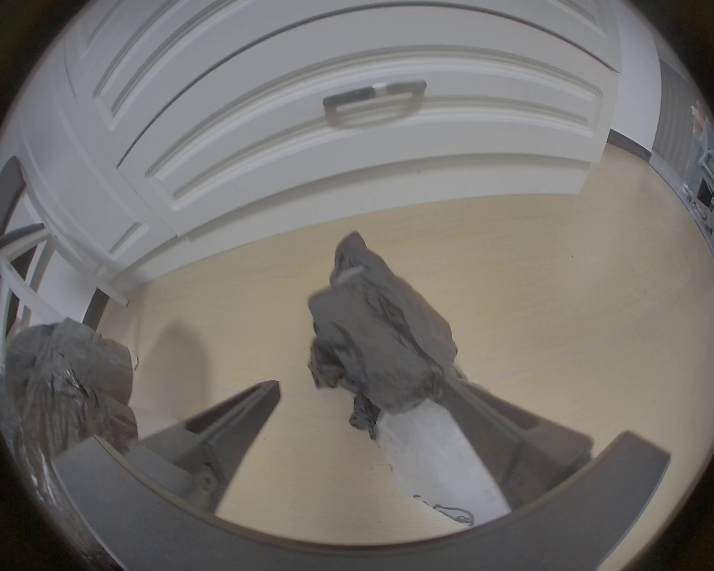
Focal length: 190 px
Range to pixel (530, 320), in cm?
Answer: From the lens, pixel (530, 320) is about 15.7 cm away.
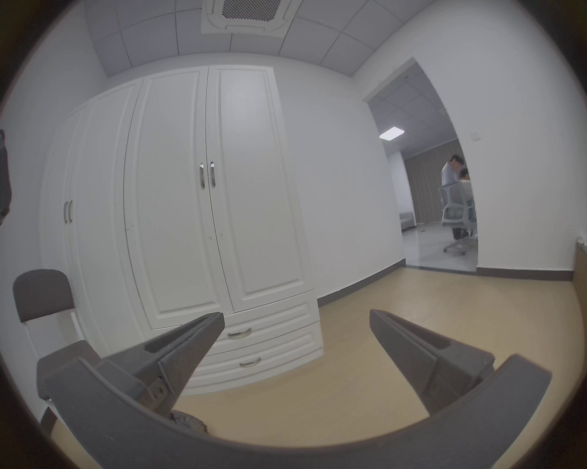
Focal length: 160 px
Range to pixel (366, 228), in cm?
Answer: From the lens, pixel (366, 228) is about 158.1 cm away.
